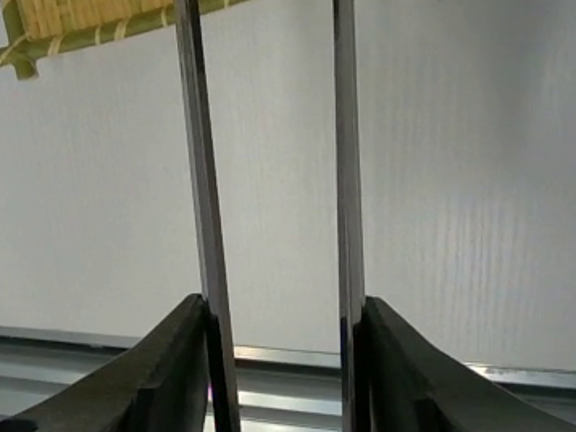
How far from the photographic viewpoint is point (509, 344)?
298 millimetres

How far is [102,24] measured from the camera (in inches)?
11.54

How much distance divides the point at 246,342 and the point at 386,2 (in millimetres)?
185

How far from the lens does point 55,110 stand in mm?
327

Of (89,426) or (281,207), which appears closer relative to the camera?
(89,426)

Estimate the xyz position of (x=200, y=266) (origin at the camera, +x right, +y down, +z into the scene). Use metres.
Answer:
(-0.045, 0.027, 0.330)

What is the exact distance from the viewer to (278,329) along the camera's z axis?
1.085 feet

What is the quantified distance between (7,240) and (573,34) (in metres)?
0.31

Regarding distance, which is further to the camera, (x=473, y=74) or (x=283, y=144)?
(x=283, y=144)

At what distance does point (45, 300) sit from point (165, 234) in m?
0.09

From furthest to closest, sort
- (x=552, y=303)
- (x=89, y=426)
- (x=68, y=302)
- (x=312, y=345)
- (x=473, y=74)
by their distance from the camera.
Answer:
(x=68, y=302), (x=312, y=345), (x=552, y=303), (x=473, y=74), (x=89, y=426)

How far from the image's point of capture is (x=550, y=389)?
301mm

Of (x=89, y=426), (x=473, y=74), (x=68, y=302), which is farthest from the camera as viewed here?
(x=68, y=302)

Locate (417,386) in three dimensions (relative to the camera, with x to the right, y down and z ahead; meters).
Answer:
(0.019, 0.025, 0.090)

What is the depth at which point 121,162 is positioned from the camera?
0.33 metres

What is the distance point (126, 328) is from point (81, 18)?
0.17 m

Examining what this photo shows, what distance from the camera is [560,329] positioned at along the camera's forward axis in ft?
0.95

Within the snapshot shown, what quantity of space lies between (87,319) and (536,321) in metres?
0.24

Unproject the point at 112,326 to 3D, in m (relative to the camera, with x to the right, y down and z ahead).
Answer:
(-0.101, 0.063, 0.361)

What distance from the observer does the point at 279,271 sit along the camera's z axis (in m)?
0.32

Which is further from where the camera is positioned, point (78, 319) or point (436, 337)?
point (78, 319)

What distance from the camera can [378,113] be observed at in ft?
0.93

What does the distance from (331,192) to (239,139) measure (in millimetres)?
51
